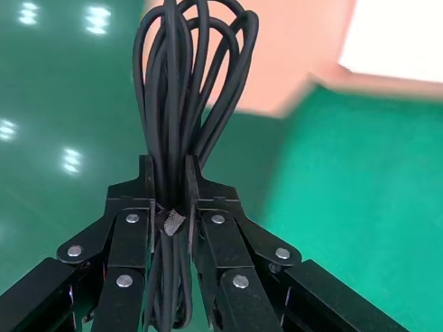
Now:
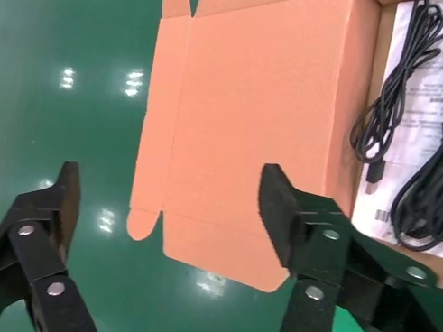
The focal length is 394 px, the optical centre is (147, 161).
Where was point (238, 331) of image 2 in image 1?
[237, 176]
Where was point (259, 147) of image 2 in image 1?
[267, 0]
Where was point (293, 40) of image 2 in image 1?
out of view
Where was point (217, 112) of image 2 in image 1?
out of view
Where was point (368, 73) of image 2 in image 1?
out of view
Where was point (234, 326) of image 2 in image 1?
[233, 172]
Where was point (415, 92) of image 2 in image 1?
out of view
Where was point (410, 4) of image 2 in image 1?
out of view
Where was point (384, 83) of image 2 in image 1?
out of view
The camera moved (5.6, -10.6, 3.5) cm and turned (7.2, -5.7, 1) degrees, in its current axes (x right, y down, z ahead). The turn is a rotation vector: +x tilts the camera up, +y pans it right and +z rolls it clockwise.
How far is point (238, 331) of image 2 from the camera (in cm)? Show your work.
Match in image 1: (237, 176)
Lens distortion: small
Without the rotation = (237, 176) rotated by (-7.2, 5.7, -1) degrees = (282, 225)
Shift in y = 225 − 331 = -106 px
Pixels from centre = 225 − 161 = 64 px
Depth = (focal length × move down − pixels from centre × move ahead) ÷ shift = (394 × (-10.6) − 64 × 3.5) ÷ (-106) = (-4176.4 − 224) ÷ (-106) = -4400.4 ÷ (-106) = 41.5 cm
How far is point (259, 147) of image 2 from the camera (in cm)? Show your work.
Match in image 1: (267, 0)
Lens distortion: small
Without the rotation = (267, 0) rotated by (-7.2, 5.7, -1) degrees = (303, 48)
Shift in y = 48 − 147 = -99 px
Pixels from centre = 48 − 161 = -113 px
Depth = (focal length × move down − pixels from centre × move ahead) ÷ shift = (394 × (-10.6) − (-113) × 3.5) ÷ (-99) = (-4176.4 − (-395.5)) ÷ (-99) = -3780.9 ÷ (-99) = 38.2 cm
